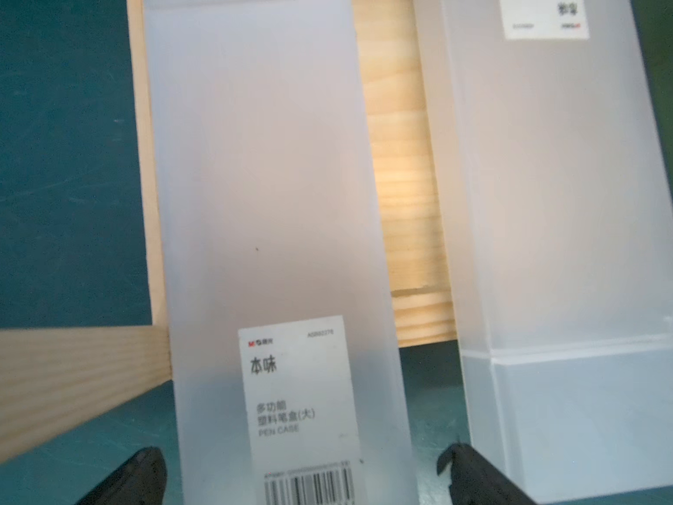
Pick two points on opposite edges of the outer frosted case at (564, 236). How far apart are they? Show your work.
Physical size ≈ 15.0 cm
Edges: (535, 40), (604, 493)
Size in pixels = sqrt((604 - 535)^2 + (493 - 40)^2) = 458 px
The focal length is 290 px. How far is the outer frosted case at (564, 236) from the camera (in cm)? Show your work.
Depth = focal length * physical size / size in pixels = 290 * 15.0 / 458 = 9.5 cm
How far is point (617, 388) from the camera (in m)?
0.096
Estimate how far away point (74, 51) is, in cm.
14.3
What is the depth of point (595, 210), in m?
0.109
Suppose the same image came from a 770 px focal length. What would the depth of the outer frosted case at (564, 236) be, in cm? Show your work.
Depth = focal length * physical size / size in pixels = 770 * 15.0 / 458 = 25.2 cm
